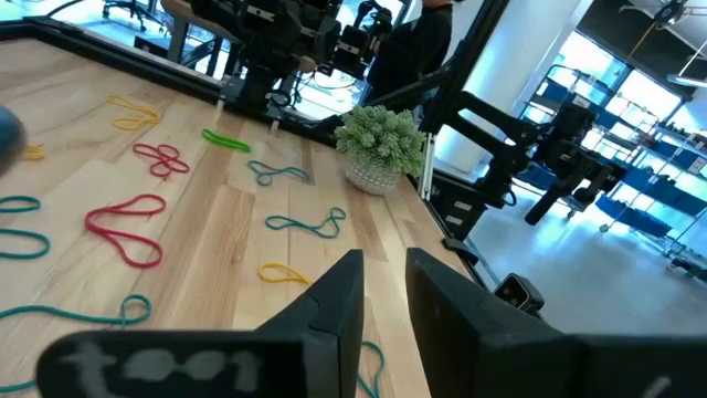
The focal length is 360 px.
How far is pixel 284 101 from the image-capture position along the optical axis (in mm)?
748

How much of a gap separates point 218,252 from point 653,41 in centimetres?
524.3

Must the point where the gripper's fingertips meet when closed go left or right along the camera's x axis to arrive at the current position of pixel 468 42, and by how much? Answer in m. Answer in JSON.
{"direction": "right", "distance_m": 0.218}

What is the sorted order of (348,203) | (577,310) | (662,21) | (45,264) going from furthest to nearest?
(662,21), (577,310), (348,203), (45,264)

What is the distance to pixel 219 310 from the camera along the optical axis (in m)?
0.284

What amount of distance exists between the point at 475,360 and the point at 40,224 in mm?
347

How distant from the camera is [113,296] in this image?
25.4 centimetres

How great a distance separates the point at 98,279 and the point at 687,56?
17.958 feet

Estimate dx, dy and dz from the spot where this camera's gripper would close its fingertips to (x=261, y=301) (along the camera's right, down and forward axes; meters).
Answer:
(-0.093, 0.067, 0.203)

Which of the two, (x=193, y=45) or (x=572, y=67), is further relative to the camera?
(x=572, y=67)

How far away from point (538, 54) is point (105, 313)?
363.3 cm

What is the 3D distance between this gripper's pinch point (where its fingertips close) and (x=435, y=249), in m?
0.459

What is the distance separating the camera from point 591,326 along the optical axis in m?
2.292

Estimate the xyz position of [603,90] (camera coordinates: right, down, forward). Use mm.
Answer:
(2801, -1271, 3998)

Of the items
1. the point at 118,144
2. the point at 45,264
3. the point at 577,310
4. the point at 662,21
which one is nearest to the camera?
the point at 45,264

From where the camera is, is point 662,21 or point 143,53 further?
point 662,21

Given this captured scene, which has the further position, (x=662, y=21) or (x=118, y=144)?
(x=662, y=21)

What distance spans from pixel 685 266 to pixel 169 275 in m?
5.424

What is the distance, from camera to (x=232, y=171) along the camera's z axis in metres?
0.482

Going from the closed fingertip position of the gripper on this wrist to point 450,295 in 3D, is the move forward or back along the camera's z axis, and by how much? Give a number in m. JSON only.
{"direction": "back", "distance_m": 0.036}

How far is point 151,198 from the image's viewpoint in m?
0.365

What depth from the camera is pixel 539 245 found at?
3.199 metres

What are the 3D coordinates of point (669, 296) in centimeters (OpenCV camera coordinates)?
(309.4, 92.7, 348.3)

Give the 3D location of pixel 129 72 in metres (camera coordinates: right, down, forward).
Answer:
(-0.401, -0.231, 0.628)

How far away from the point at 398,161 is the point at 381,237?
0.125 meters

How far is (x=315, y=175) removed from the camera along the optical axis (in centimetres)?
59.6

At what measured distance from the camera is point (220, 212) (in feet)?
1.298
